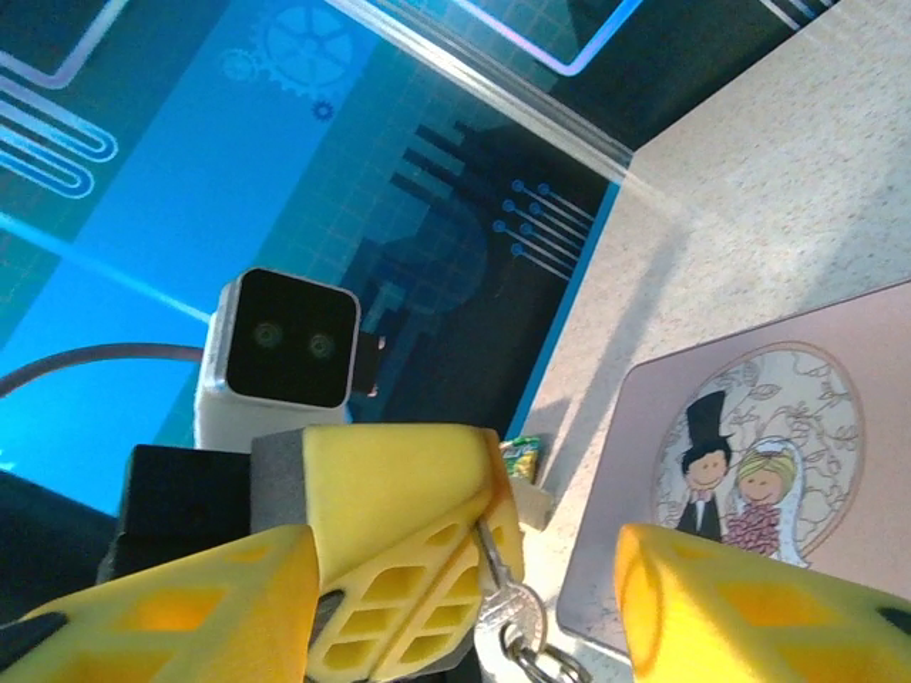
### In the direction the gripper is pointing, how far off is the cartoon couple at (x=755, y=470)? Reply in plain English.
Looking down the gripper's axis, the fingertips are behind the cartoon couple at (x=755, y=470) by 13.2 cm.

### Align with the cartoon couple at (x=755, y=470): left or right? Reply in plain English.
To center on the cartoon couple at (x=755, y=470), the arm must translate right.

